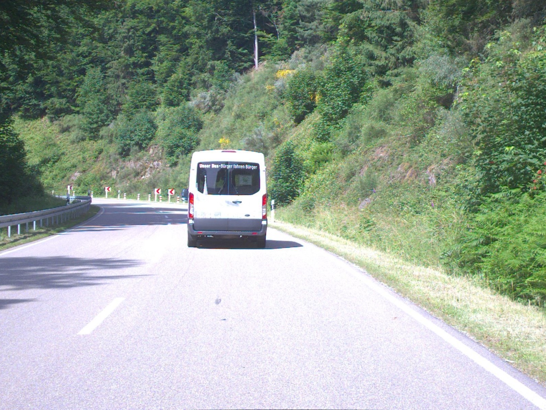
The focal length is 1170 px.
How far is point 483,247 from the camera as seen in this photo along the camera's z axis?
867 inches

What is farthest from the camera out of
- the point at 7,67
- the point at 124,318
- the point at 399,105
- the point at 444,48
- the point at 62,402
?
the point at 399,105

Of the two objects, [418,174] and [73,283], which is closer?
[73,283]

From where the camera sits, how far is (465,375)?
961 centimetres

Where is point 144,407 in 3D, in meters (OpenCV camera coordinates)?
(-0.90, 1.40, 8.16)

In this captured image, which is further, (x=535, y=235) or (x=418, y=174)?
(x=418, y=174)

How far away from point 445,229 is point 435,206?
599 cm

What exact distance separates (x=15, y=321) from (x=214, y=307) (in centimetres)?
274

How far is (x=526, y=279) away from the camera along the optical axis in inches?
730

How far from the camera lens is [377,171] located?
166 ft

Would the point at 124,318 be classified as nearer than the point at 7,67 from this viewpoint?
Yes

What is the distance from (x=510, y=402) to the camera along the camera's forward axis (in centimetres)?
839

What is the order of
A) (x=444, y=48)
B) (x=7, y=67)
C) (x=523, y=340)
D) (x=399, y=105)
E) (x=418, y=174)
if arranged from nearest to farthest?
(x=523, y=340)
(x=7, y=67)
(x=418, y=174)
(x=444, y=48)
(x=399, y=105)

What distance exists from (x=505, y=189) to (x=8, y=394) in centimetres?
1596

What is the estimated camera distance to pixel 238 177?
28377mm

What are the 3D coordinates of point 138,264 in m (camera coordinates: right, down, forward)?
(-2.63, 1.14, 22.80)

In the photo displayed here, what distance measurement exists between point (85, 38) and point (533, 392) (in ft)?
132

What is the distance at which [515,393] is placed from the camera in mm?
8795

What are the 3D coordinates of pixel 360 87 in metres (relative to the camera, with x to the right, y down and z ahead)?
(5.50, -7.33, 73.73)

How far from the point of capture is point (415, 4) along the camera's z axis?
228 ft

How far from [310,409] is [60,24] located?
4176 cm

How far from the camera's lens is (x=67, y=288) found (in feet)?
57.6

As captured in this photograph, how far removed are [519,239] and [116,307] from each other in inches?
299
